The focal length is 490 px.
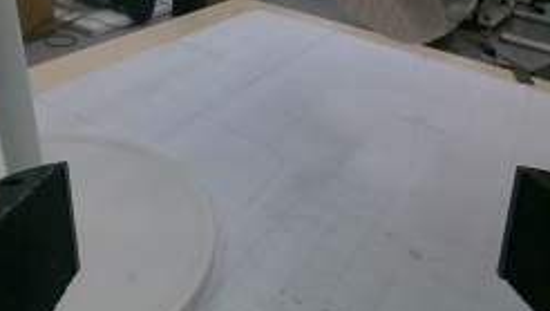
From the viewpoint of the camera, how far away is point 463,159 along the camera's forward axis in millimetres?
434

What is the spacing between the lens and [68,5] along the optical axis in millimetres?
2530

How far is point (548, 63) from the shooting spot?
284.5cm

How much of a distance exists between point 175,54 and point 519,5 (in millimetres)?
3627

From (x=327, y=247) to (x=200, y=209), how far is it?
85 mm

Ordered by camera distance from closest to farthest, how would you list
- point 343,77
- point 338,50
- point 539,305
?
point 539,305 → point 343,77 → point 338,50

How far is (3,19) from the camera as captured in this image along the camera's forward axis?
201mm

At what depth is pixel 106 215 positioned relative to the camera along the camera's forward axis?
0.942 feet

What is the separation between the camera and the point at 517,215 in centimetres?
8.3

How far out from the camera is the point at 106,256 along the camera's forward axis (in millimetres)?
259

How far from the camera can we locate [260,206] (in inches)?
13.27

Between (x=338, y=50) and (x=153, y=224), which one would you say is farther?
(x=338, y=50)

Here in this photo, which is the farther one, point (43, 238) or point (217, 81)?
point (217, 81)

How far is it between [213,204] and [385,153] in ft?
0.558

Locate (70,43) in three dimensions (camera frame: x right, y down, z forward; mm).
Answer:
(-950, -519, 2175)

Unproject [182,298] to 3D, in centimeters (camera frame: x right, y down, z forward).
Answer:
(-4.8, 7.3, 24.3)

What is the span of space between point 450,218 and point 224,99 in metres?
0.235

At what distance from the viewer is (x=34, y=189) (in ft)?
0.260

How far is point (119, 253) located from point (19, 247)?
0.197 metres

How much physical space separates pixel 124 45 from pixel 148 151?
0.256 m

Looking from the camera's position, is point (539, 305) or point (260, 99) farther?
point (260, 99)

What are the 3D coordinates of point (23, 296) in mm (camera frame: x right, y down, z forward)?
(-41, 23, 75)

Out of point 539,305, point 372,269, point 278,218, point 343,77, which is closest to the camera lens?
point 539,305
